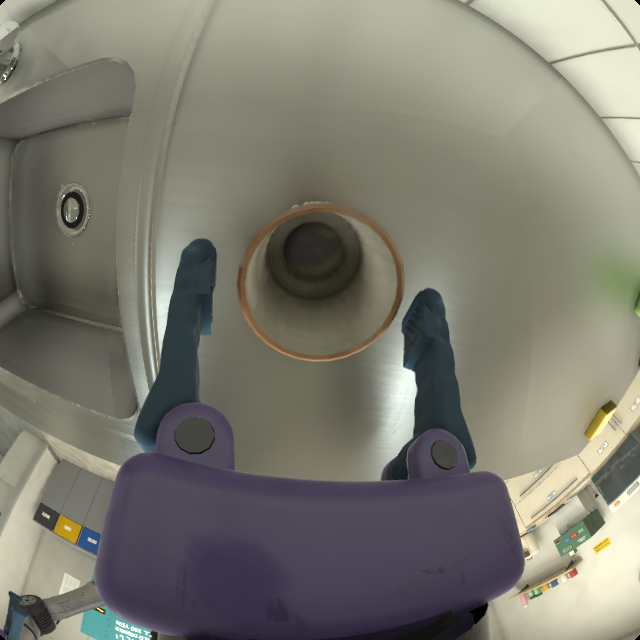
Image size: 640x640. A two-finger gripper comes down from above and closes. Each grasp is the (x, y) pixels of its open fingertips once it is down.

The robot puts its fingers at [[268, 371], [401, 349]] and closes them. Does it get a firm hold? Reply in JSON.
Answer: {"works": false, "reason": "misses"}

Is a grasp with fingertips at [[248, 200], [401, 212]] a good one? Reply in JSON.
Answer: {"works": false, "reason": "slips"}

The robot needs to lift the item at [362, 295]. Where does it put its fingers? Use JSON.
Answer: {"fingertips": [[231, 260], [400, 249]]}

